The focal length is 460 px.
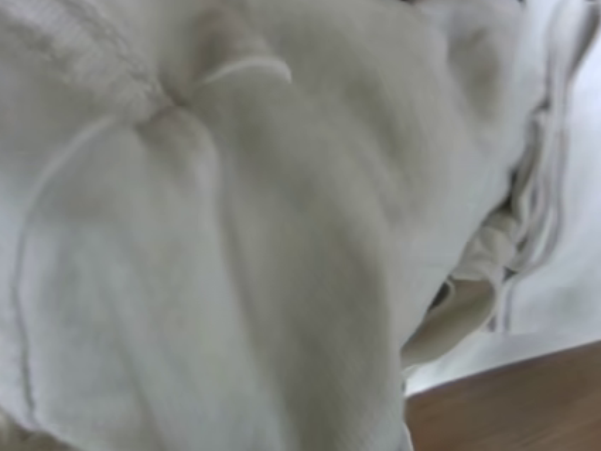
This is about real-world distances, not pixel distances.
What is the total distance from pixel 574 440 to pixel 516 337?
139 mm

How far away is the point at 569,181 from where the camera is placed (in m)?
0.204

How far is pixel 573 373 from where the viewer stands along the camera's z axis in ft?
0.932

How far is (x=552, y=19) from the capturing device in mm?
174

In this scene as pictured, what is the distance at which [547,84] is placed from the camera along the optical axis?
185 millimetres

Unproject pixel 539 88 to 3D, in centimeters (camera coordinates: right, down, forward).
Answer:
(9.5, -5.4, 18.4)

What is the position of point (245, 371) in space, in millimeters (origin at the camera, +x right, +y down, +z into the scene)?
(-13, 35, 109)

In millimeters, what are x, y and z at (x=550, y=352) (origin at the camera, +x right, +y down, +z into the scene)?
(143, 73, 265)

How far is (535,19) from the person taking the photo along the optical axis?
0.169 metres

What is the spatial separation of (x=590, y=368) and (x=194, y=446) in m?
0.277

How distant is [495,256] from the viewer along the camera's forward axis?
195mm

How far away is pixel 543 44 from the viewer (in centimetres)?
17.6

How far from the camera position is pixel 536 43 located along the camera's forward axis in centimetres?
17.3

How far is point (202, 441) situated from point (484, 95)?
142 mm

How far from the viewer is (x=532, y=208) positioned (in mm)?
202
